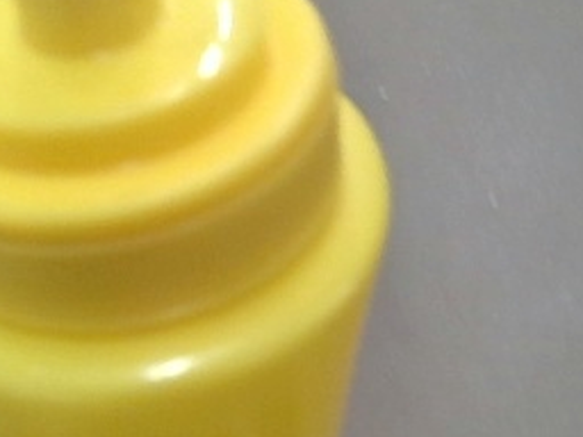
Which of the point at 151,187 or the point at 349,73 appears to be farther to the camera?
the point at 349,73

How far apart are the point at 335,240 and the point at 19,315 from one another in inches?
1.07

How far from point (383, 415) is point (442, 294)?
0.051 meters

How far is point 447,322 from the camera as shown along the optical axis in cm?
33.2

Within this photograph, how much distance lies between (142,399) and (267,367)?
1.1 centimetres

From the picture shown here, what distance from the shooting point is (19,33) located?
0.070m

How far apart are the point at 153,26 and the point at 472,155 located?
300 millimetres

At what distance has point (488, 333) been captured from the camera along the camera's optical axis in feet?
1.073

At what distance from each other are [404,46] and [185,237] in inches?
13.01

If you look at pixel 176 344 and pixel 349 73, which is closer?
pixel 176 344

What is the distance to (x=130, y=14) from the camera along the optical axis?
0.224 feet

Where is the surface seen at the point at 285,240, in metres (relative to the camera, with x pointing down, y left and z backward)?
(0.002, 0.000, -0.073)

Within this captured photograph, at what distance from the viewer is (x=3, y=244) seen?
6.7 centimetres

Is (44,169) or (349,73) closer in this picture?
(44,169)

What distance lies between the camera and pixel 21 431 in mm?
75

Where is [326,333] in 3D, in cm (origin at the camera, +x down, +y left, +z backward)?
(1.0, -0.3, -7.8)

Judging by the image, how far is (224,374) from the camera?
0.073 m

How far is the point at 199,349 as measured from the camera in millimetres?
73

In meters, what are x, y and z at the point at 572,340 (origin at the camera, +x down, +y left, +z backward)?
(0.045, -0.103, -0.320)

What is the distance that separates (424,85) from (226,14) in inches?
12.33

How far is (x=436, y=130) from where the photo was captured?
0.365 metres
